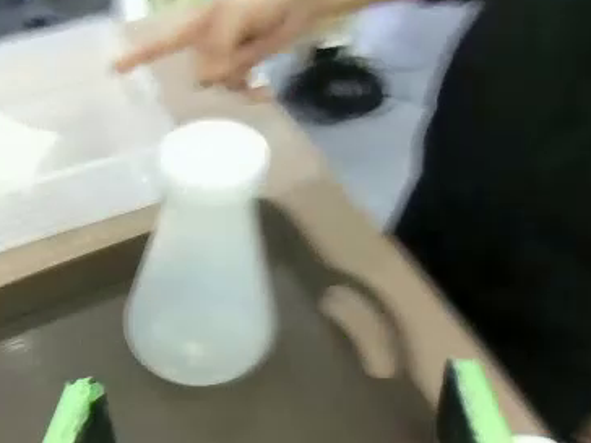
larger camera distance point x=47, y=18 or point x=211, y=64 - Point x=47, y=18
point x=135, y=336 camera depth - 15in
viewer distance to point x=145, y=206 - 20in
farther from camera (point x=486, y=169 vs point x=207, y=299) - Point x=486, y=169
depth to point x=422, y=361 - 17in
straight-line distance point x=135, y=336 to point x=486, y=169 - 13in
